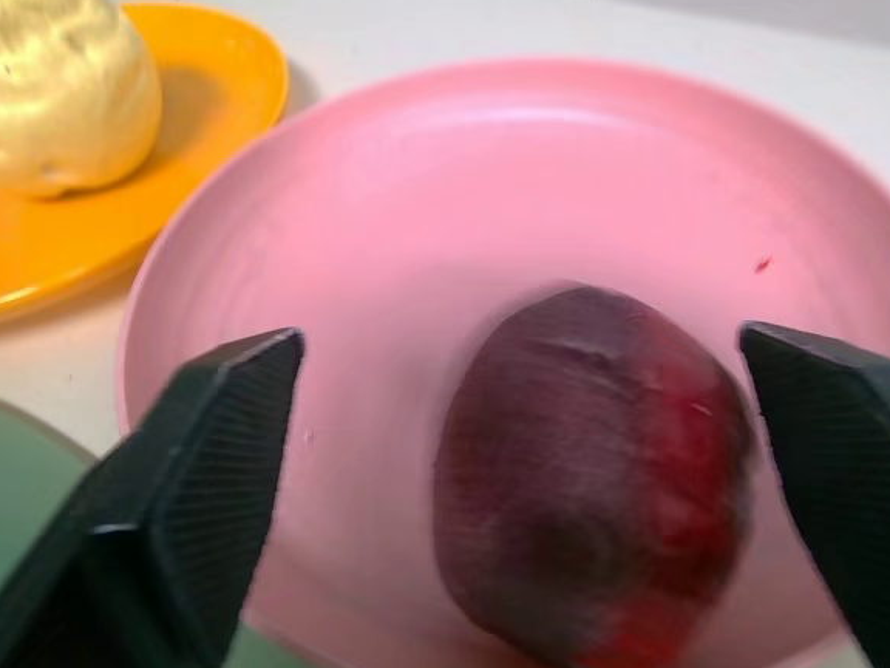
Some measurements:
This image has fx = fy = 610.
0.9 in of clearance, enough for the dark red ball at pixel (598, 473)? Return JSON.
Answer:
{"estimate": false}
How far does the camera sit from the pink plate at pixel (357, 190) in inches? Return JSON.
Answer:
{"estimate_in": 7.8}
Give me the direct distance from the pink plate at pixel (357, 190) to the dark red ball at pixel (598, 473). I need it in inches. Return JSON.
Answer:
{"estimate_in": 5.4}
